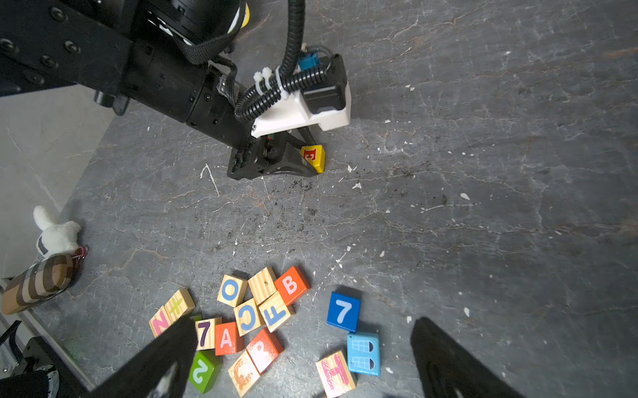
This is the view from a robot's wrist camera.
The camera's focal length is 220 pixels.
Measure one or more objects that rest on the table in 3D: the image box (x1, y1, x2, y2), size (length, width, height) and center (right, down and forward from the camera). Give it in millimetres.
wooden letter block: [214, 322, 244, 356]; [31, 30, 16]; [-103, 152, 259] mm

